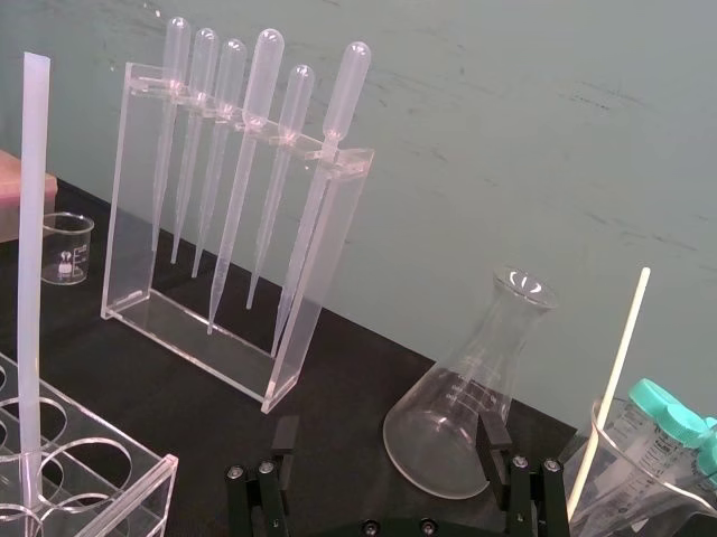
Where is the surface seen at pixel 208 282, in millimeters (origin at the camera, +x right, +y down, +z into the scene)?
(-149, 7, 427)

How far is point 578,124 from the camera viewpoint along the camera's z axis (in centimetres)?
54.6

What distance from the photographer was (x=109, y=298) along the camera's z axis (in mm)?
333

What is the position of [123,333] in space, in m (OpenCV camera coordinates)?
(-0.179, 0.044, 0.329)

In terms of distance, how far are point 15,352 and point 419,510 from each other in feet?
0.920

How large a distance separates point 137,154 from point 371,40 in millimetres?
427

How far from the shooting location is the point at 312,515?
9.89 inches

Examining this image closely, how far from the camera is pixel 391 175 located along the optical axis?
0.654 metres

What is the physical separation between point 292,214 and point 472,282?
31.0 cm

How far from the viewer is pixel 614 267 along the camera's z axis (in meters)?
0.582

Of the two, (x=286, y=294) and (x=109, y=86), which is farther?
(x=109, y=86)

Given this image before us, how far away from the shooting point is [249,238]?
753 millimetres

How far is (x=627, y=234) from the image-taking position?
564 mm

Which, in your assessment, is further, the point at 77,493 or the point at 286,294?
the point at 286,294

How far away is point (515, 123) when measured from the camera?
571 mm

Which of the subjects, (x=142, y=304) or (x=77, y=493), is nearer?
(x=77, y=493)

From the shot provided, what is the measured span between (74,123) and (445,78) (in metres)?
0.702

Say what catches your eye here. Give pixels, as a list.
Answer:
- stirring rod [33, 281]
